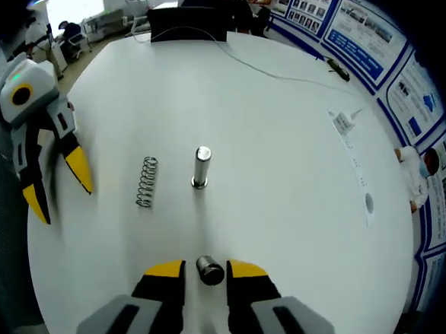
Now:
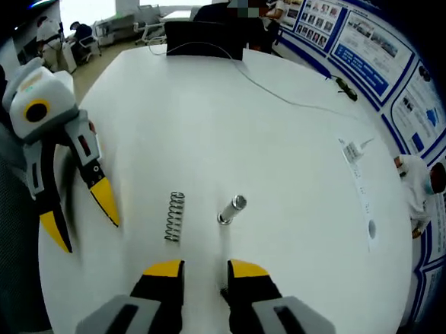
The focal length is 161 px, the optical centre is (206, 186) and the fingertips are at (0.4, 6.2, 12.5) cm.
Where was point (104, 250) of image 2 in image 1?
[81, 221]
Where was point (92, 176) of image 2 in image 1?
[69, 148]
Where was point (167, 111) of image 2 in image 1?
[147, 90]
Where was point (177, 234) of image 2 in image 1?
[150, 199]
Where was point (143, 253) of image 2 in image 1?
[118, 222]
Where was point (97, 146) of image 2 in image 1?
[74, 120]
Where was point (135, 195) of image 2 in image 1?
[111, 167]
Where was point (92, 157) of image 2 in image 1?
[68, 130]
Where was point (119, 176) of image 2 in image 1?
[97, 152]
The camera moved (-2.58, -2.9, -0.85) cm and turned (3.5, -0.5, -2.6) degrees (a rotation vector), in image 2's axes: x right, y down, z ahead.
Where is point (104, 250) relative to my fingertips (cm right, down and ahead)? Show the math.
Same point in image 1: (81, 221)
Lens distortion: too large to triangulate
Estimated depth ≈ 14.3 cm
Right of the camera ≈ -11.4 cm
Down from the camera ≈ 7.3 cm
From the fingertips = (right, down, depth) − fingertips = (-11.4, 7.3, 14.3) − (0.4, 6.2, 12.5) = (-11.8, 1.1, 1.8) cm
Between the fingers? no
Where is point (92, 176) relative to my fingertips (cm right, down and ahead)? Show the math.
Same point in image 1: (69, 148)
Lens distortion: too large to triangulate
Estimated depth ≈ 13.1 cm
Right of the camera ≈ -11.4 cm
Down from the camera ≈ -1.0 cm
From the fingertips = (right, down, depth) − fingertips = (-11.4, -1.0, 13.1) − (0.4, 6.2, 12.5) = (-11.8, -7.2, 0.6) cm
Between the fingers? no
